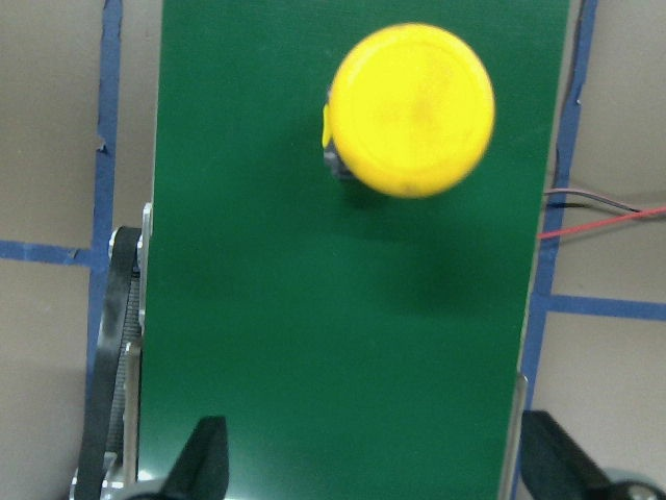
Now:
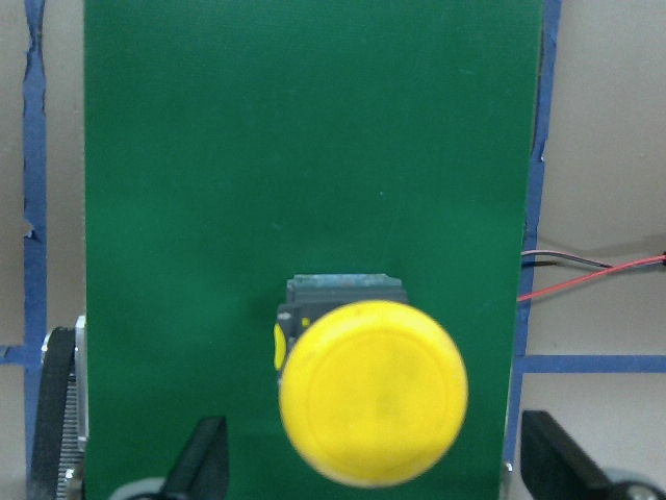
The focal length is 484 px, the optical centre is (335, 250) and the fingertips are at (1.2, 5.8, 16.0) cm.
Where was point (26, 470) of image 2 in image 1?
[87, 361]
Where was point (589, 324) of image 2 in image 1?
[615, 268]
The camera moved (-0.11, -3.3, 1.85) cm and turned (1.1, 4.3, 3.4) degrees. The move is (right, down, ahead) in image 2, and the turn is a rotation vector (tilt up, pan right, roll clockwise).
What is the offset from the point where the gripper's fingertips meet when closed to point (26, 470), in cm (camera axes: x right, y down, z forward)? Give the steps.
Same point in image 1: (87, 361)
Lens distortion: small
Corrected for the turn = (87, 361) rotated by (-1.1, -4.3, -3.4) degrees = (46, 392)
Parallax in y = 392 - 470 = -78 px
Pixels from centre = 392 - 250 = 142 px
Depth = (focal length * move down - pixels from centre * move ahead) / parallax = (484 * (-3.3) - 142 * 1.85) / (-78) = (-1597.2 - 262.7) / (-78) = -1859.9 / (-78) = 23.8 cm
Right of the camera = (x - centre x) * depth / focal length = (26 - 335) * 23.8 / 484 = -15.2 cm
Down from the camera = (y - centre y) * depth / focal length = (470 - 250) * 23.8 / 484 = 10.8 cm
From the fingertips = (right, down, depth) - fingertips = (-15.2, 10.8, 23.8) - (1.2, 5.8, 16.0) = (-16.4, 5.0, 7.8) cm
Between the fingers? no
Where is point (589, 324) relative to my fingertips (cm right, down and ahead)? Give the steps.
Same point in image 1: (615, 268)
Lens distortion: small
Corrected for the turn = (615, 268) rotated by (-1.1, -4.3, -3.4) degrees = (569, 261)
Parallax in y = 261 - 324 = -63 px
Pixels from centre = 261 - 250 = 11 px
Depth = (focal length * move down - pixels from centre * move ahead) / parallax = (484 * (-3.3) - 11 * 1.85) / (-63) = (-1597.2 - 20.35) / (-63) = -1617.55 / (-63) = 25.7 cm
Right of the camera = (x - centre x) * depth / focal length = (589 - 335) * 25.7 / 484 = 13.5 cm
Down from the camera = (y - centre y) * depth / focal length = (324 - 250) * 25.7 / 484 = 3.9 cm
From the fingertips = (right, down, depth) - fingertips = (13.5, 3.9, 25.7) - (1.2, 5.8, 16.0) = (12.3, -1.9, 9.7) cm
Between the fingers? no
